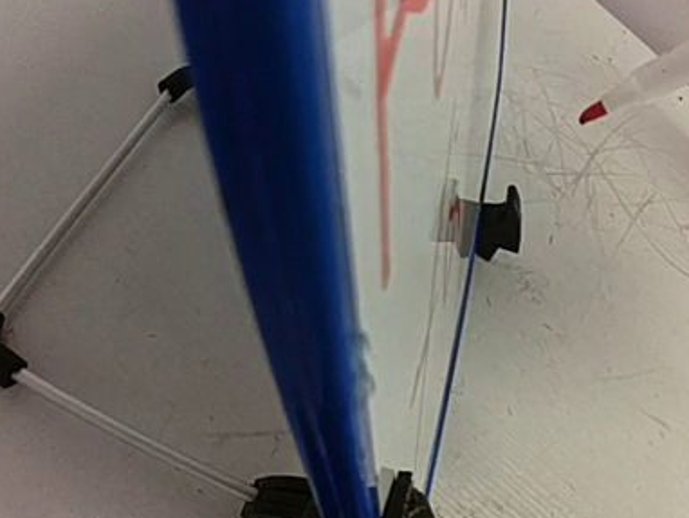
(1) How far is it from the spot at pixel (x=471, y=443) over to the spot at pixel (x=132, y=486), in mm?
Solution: 127
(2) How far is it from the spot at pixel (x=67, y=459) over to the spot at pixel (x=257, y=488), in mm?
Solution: 58
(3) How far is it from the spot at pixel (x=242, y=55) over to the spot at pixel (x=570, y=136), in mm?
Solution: 405
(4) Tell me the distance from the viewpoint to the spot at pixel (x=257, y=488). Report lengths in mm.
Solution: 181
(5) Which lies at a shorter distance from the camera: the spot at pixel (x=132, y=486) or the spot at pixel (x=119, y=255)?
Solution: spot at pixel (x=132, y=486)
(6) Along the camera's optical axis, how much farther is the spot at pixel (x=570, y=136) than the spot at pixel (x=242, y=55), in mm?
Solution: 363
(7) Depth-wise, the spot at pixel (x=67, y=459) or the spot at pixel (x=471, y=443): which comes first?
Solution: spot at pixel (x=67, y=459)
